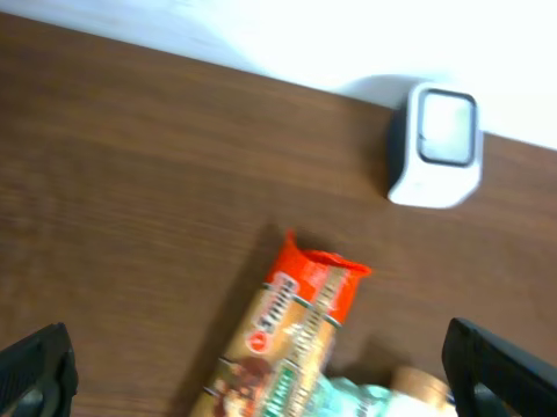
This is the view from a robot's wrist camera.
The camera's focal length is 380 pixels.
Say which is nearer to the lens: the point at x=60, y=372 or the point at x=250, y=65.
point at x=60, y=372

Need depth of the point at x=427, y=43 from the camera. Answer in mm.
430

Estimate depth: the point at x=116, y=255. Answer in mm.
371

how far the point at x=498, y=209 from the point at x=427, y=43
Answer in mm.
234

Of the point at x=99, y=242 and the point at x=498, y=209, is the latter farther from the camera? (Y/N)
Y

